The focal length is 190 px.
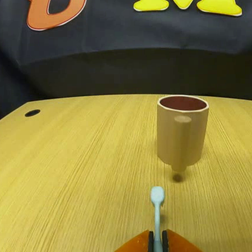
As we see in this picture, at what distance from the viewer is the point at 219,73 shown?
48.7 cm

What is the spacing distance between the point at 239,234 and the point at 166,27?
55.6 centimetres

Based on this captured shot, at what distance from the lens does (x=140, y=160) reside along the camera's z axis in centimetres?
27.8

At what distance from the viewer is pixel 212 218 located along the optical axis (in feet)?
0.543

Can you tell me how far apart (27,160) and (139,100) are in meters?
0.343

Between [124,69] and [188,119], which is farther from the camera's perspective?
[124,69]

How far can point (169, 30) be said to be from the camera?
1.513 ft

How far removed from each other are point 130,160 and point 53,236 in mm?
166

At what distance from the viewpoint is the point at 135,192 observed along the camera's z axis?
21.7 centimetres

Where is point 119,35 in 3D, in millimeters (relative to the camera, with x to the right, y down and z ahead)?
(-33, -305, 494)

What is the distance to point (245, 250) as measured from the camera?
0.117 m

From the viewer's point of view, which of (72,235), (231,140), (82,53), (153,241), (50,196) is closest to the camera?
(153,241)

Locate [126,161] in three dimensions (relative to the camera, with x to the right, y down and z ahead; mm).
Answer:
(-1, 60, 277)

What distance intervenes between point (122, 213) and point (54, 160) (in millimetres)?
164

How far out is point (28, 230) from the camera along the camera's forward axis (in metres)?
0.169

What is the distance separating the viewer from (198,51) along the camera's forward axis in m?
0.467

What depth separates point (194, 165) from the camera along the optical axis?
9.94 inches

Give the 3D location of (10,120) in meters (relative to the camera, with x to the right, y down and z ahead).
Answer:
(-0.354, -0.035, 0.493)

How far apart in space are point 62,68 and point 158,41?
1.000ft

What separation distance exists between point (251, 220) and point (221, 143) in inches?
6.94

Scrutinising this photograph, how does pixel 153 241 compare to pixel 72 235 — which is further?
pixel 72 235

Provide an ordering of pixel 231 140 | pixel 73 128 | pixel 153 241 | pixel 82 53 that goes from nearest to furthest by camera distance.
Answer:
1. pixel 153 241
2. pixel 231 140
3. pixel 73 128
4. pixel 82 53
